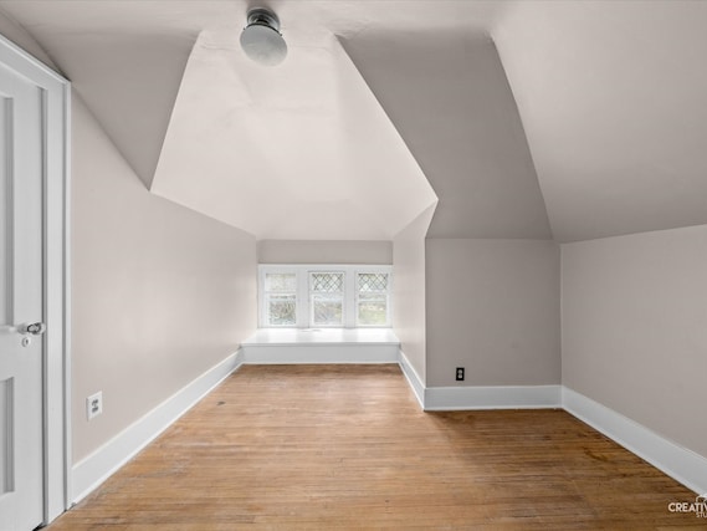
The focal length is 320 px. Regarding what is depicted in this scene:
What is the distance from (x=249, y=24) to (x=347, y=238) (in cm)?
339

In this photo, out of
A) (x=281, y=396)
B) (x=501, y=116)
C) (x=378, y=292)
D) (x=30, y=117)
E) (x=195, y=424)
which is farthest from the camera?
(x=378, y=292)

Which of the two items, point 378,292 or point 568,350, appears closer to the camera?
point 568,350

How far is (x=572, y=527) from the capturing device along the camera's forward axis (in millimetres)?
1375

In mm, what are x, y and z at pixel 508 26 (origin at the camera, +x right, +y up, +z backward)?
(657, 1005, -1341)

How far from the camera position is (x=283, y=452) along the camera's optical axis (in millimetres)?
2005

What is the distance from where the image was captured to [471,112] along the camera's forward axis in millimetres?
1727

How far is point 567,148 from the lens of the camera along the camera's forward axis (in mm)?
1719

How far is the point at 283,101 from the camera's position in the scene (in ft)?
6.38

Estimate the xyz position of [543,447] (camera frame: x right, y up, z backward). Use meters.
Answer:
(1.20, -1.14, -2.00)

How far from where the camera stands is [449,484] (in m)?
1.67

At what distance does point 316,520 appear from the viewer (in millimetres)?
1453

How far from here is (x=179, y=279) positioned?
8.52ft

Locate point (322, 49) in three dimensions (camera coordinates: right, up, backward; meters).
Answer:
(-0.14, 1.04, -1.56)

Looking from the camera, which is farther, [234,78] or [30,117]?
[234,78]

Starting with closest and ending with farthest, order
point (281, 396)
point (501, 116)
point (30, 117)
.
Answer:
point (30, 117), point (501, 116), point (281, 396)

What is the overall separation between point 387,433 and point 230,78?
2.36m

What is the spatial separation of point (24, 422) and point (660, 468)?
3122 mm

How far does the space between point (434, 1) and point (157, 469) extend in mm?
2665

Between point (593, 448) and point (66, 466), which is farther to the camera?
point (593, 448)

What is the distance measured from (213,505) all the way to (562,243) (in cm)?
290

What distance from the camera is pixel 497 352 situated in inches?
102

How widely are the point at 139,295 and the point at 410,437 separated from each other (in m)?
1.98
